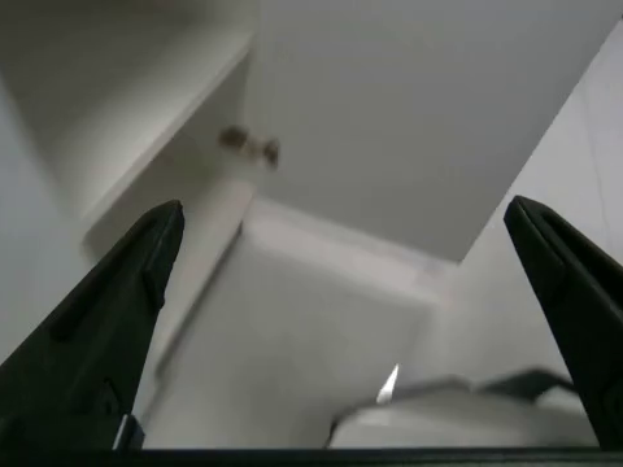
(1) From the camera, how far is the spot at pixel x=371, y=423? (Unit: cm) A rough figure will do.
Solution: 43cm.
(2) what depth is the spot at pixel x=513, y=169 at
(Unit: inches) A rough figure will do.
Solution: 26in.
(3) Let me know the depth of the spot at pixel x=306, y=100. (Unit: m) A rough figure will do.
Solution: 0.63m.
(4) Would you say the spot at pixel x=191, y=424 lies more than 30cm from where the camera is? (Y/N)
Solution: Y.
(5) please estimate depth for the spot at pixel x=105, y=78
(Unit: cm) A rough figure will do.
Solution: 50cm.
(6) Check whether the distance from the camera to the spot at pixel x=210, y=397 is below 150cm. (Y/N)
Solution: Y.
